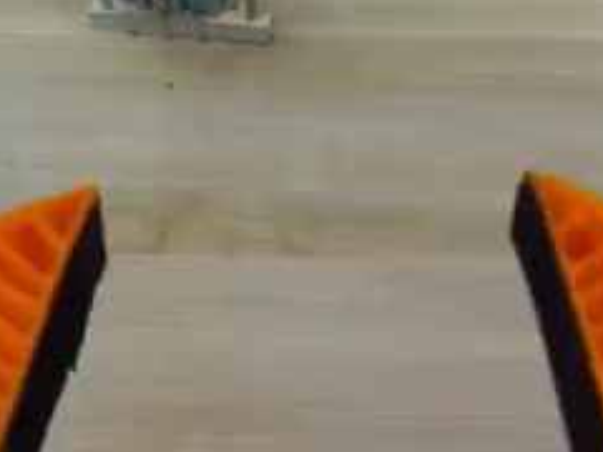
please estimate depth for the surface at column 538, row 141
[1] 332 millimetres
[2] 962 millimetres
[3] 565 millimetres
3
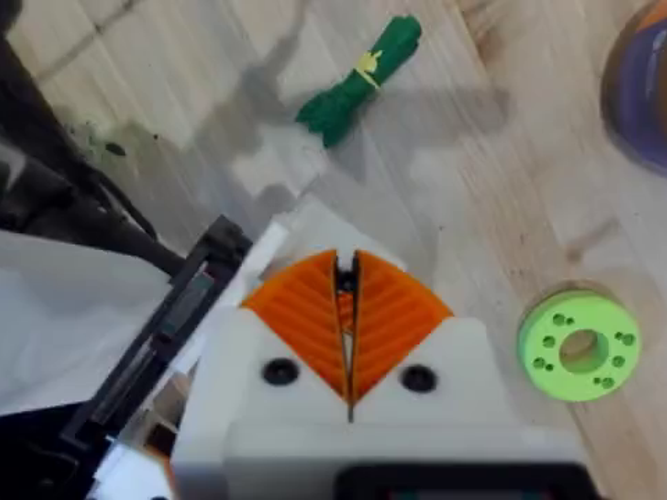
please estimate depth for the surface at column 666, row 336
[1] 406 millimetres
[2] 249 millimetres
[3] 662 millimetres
1
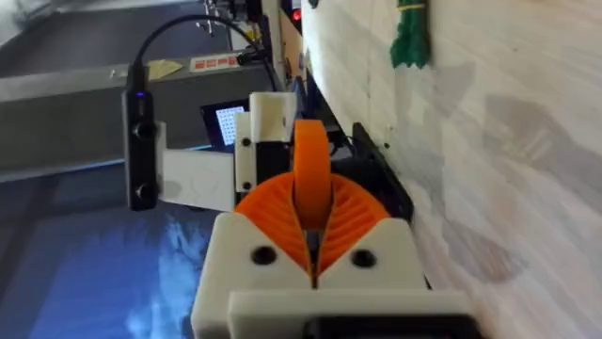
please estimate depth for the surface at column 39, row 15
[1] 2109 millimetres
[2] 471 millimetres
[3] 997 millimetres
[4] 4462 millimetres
4
